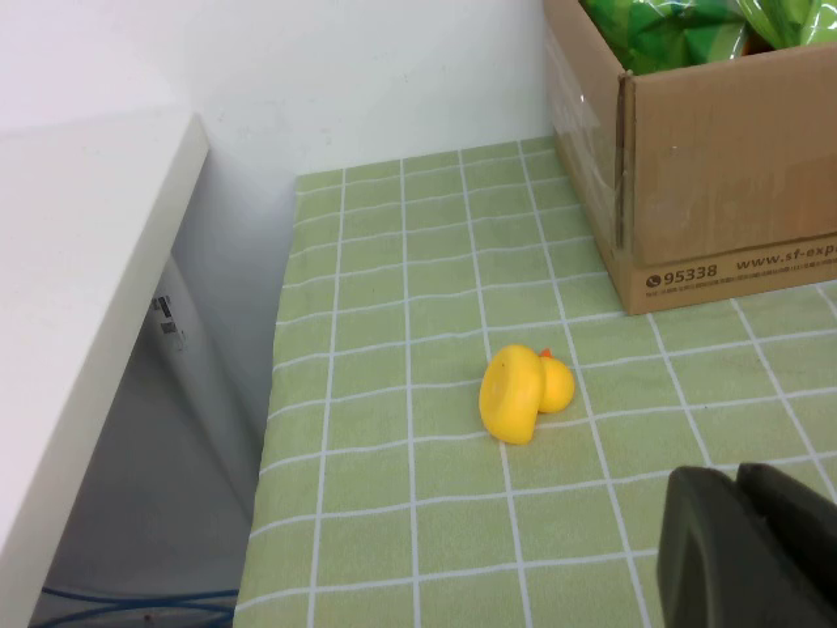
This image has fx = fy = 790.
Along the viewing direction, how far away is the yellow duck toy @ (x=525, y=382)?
From where the picture was taken, the yellow duck toy @ (x=525, y=382) is about 15.8 in away.
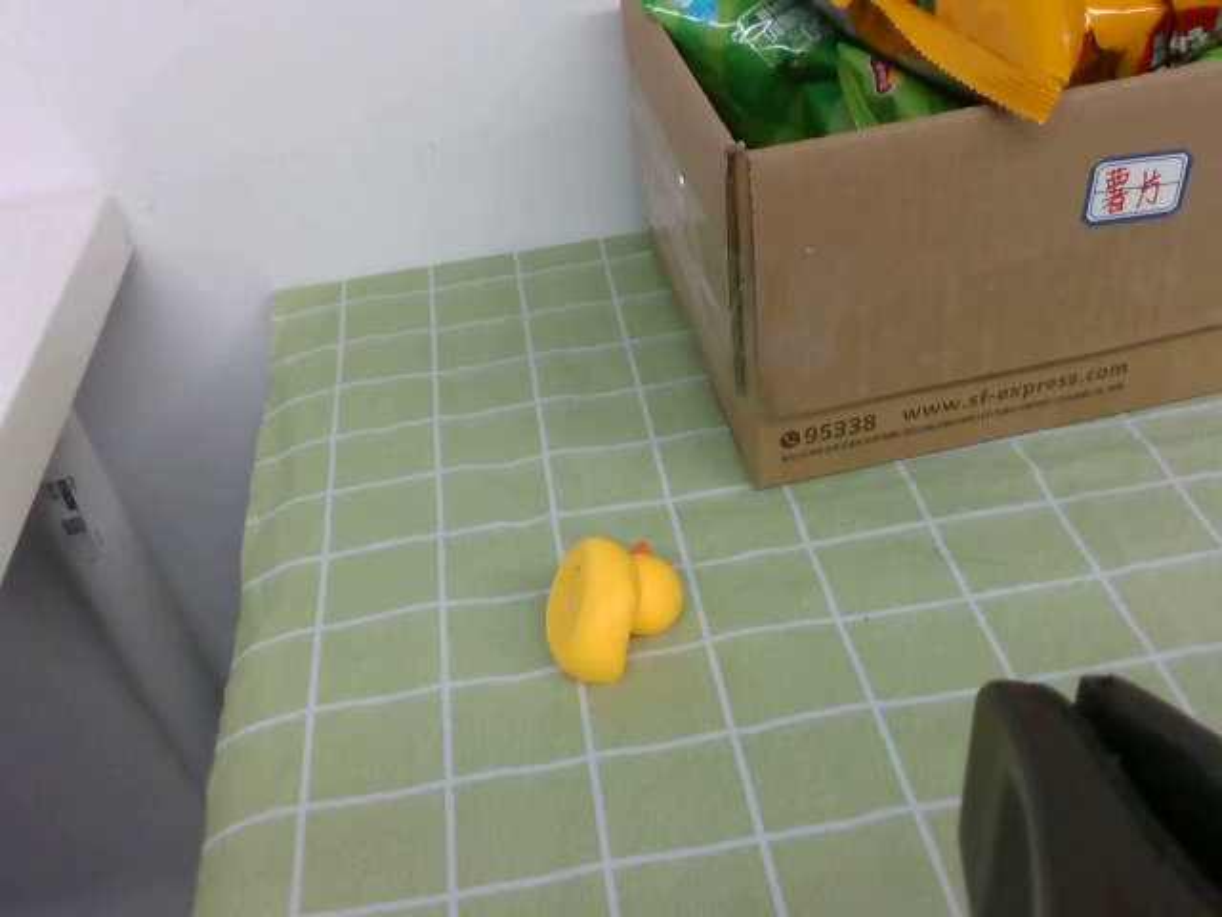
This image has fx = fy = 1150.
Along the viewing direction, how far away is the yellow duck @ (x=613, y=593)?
From where the picture was taken, the yellow duck @ (x=613, y=593) is about 15.7 in away.
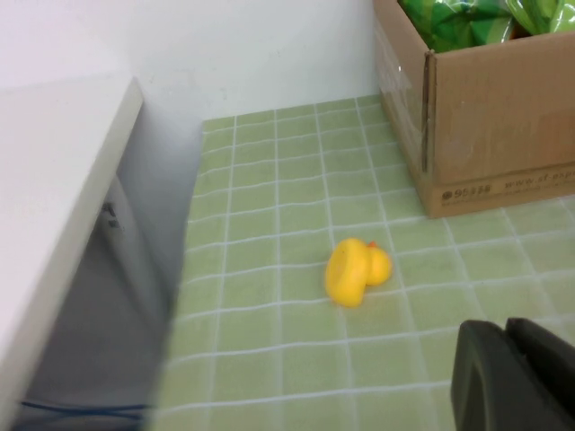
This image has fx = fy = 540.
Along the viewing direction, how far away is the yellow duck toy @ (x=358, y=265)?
From where the picture was taken, the yellow duck toy @ (x=358, y=265) is about 15.8 in away.
